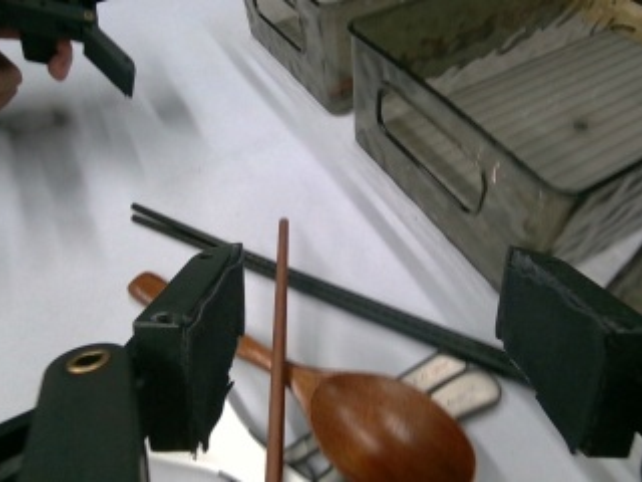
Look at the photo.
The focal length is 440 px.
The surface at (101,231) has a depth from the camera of 26.3 cm.
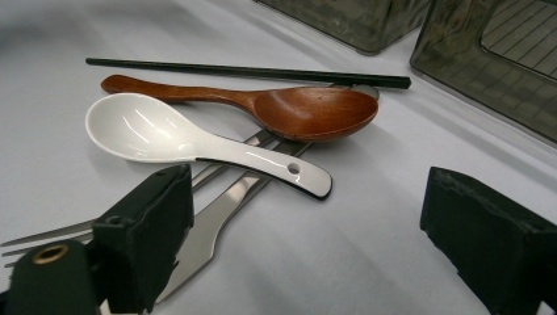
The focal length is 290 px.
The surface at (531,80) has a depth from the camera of 14.6 cm.
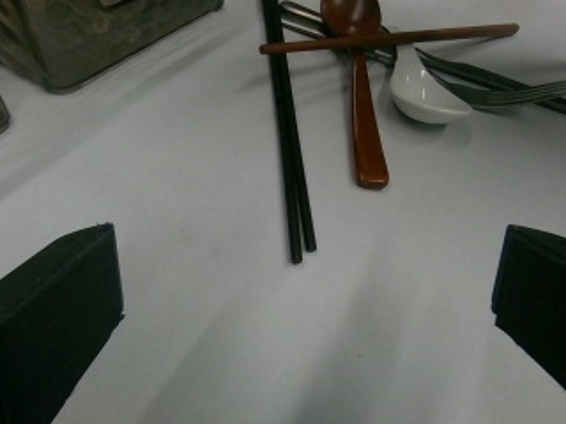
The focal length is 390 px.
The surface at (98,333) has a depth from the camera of 7.5 cm.
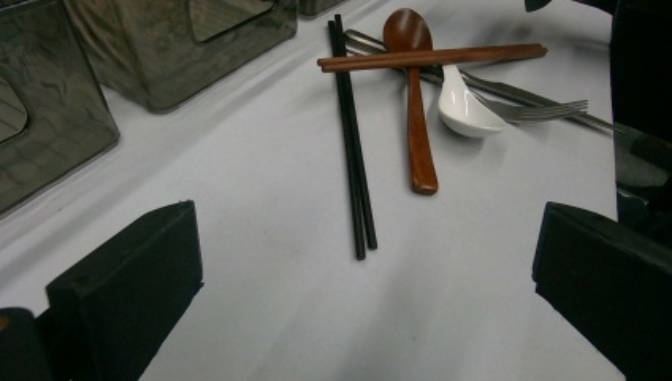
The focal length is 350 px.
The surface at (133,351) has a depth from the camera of 6.3 cm.
